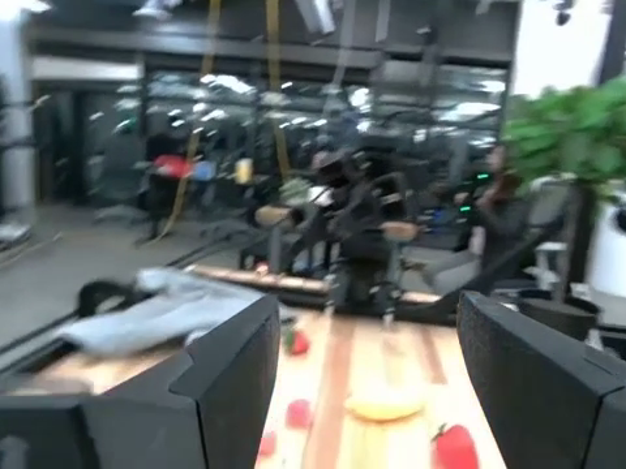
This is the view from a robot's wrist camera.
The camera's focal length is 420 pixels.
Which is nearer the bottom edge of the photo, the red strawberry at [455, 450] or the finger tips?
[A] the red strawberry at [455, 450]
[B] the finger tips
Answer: [A] the red strawberry at [455, 450]
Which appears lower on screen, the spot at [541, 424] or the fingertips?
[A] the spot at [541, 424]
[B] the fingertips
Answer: [A] the spot at [541, 424]
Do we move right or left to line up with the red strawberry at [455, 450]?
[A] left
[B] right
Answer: [B] right
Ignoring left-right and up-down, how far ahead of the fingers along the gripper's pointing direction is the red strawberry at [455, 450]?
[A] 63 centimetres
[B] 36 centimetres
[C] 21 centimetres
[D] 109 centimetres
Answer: [C] 21 centimetres
